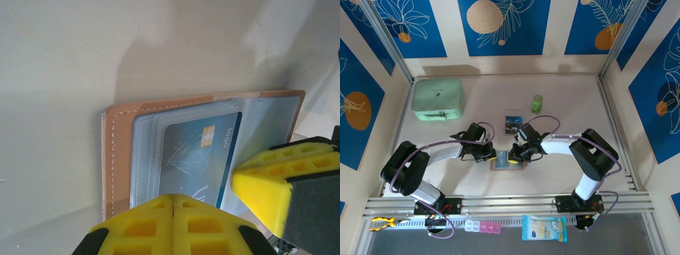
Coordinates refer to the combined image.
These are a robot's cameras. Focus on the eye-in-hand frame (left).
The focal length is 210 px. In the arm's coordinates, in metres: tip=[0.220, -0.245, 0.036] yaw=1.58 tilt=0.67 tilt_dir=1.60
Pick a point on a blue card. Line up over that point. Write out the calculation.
Blue card: at (196, 153)
Where the gripper would land: (161, 194)
Gap right in the picture: about 0.022 m
Gap up in the picture: about 0.014 m
Picture right, in the arm's axes = (cos(yaw), sin(yaw)) = (cos(1.58), sin(1.58)) = (-0.009, 1.000)
Picture up, in the arm's axes = (-sin(yaw), cos(yaw)) = (-1.000, -0.009)
Move = gap right * picture right + gap up * picture up = 0.022 * (-0.009, 1.000) + 0.014 * (-1.000, -0.009) = (-0.014, 0.022) m
Goal = tip + move = (0.220, -0.245) + (-0.014, 0.022) = (0.206, -0.223) m
Length of the move = sqrt((-0.014)^2 + 0.022^2) = 0.026 m
Lined up to begin with (within 0.02 m)? 0.026 >= 0.02, so no
